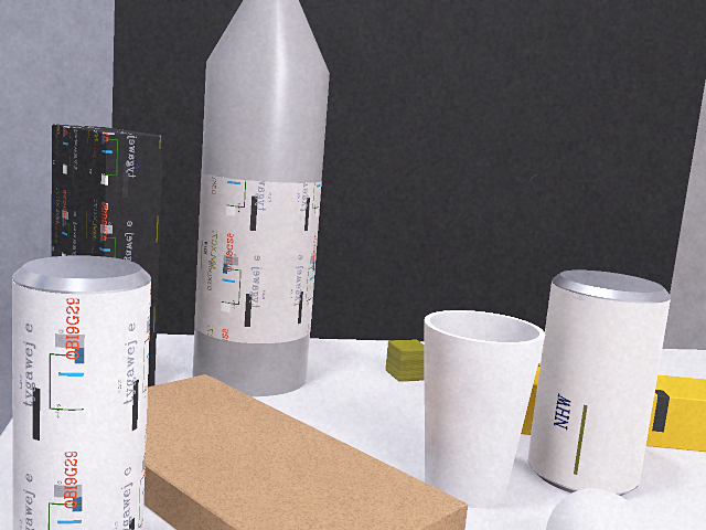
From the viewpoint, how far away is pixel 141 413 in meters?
0.31

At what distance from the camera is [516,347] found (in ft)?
1.26

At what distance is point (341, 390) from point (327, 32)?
0.55 m

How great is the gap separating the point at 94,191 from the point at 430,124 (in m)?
0.60

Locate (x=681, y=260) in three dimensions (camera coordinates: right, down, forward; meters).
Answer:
(1.141, -0.017, 2.609)

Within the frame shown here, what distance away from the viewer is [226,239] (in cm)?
52.2

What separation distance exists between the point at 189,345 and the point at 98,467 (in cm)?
35.1

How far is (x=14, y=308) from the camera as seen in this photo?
291 mm

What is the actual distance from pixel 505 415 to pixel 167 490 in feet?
0.58

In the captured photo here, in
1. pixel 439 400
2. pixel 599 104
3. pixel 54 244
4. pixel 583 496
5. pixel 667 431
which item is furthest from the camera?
pixel 599 104

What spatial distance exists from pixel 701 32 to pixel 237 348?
853mm

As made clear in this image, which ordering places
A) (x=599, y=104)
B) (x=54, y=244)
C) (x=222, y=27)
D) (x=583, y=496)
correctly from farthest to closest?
(x=599, y=104) → (x=222, y=27) → (x=54, y=244) → (x=583, y=496)

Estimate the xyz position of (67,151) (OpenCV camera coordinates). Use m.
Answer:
(-0.198, -0.079, 0.522)

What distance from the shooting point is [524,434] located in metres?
0.52

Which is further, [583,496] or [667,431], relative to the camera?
[667,431]

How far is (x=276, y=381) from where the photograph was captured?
0.55 metres

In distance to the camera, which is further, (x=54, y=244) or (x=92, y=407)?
(x=54, y=244)

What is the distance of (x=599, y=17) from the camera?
3.328 ft

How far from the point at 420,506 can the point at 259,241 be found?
0.23 meters

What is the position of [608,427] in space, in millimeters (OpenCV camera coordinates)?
(143, 91, 420)

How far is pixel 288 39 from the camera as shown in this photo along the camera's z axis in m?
0.51

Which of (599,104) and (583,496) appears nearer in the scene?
(583,496)

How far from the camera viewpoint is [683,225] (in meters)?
2.59
